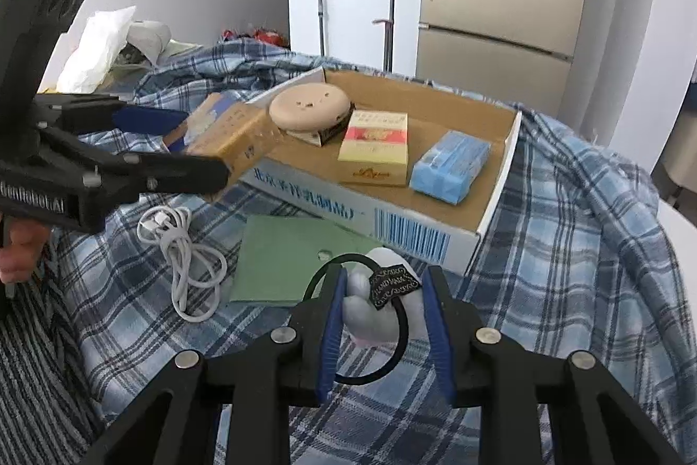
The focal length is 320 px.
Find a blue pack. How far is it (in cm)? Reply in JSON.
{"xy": [444, 173], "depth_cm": 24.1}
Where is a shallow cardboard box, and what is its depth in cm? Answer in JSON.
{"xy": [417, 225], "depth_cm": 19.0}
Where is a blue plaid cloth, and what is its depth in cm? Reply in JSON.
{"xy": [575, 263], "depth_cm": 20.8}
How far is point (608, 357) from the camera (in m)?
0.15
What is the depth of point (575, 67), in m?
1.27
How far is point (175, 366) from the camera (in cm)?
5.7
